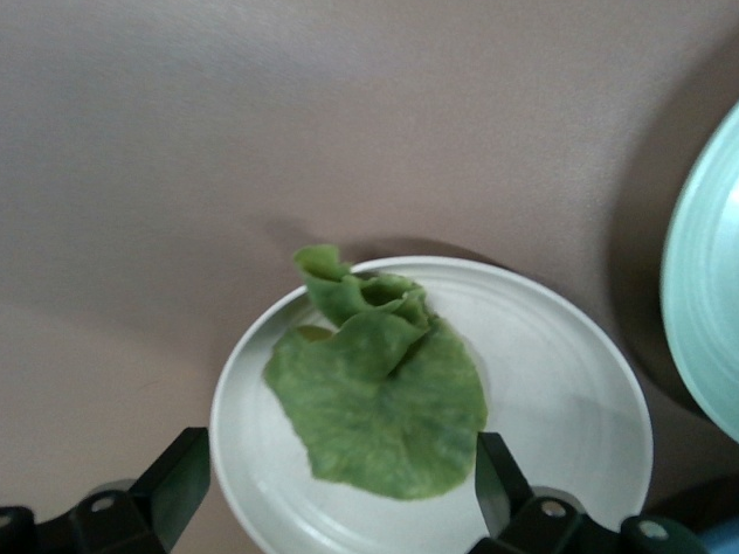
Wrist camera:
The camera is separated from the pale beige plate at <556, 382> by twenty-one centimetres.
Relative to the camera, the crinkled dark green lettuce leaf at <378, 402> sits at a depth of twenty-one centimetres.
Between the spot at pixel <592, 253> and the spot at pixel <158, 338>, the one closer to the camera is the spot at pixel <592, 253>.
The spot at pixel <537, 205> is at a depth of nineteen centimetres.
The direct distance between the pale beige plate at <556, 382> and the crinkled dark green lettuce leaf at <378, 402> works out to eight centimetres.
